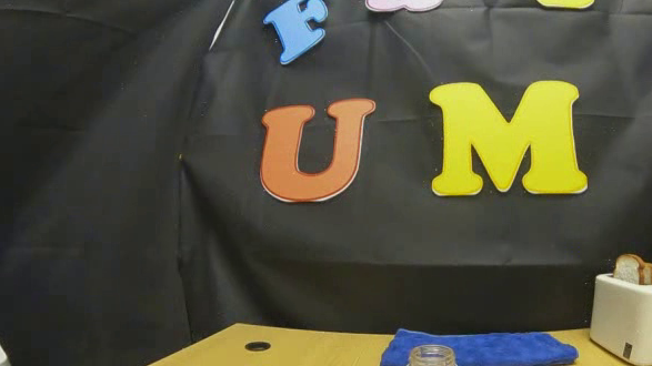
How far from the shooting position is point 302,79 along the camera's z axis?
3.125 ft

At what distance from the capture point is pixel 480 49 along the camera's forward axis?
0.769m

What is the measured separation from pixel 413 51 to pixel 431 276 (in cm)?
63.0

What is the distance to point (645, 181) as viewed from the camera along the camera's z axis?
53.9 cm

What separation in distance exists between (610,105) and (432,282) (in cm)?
63.7

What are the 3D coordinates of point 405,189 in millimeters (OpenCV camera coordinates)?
(172, 14, 754)

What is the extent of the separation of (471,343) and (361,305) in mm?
267

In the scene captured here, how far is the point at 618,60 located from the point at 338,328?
41.30 inches

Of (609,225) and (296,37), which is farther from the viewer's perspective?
(296,37)

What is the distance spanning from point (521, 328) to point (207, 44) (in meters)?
1.310

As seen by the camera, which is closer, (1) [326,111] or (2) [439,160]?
(2) [439,160]

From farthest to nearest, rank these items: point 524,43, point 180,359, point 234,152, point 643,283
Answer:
point 234,152, point 524,43, point 180,359, point 643,283

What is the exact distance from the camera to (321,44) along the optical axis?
3.185 feet

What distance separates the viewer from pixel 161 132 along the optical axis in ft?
3.001

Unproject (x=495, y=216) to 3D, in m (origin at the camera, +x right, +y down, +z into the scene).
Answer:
(0.347, 0.073, 0.665)

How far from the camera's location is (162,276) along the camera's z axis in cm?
82.2

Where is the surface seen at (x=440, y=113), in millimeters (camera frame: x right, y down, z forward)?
(250, -186, 769)

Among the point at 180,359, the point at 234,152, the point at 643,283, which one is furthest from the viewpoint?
the point at 234,152

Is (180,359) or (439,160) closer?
(180,359)

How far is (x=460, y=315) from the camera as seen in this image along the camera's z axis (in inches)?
25.44

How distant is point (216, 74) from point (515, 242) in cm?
101.9

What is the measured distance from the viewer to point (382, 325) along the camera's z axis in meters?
0.702

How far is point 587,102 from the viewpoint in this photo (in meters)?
0.644
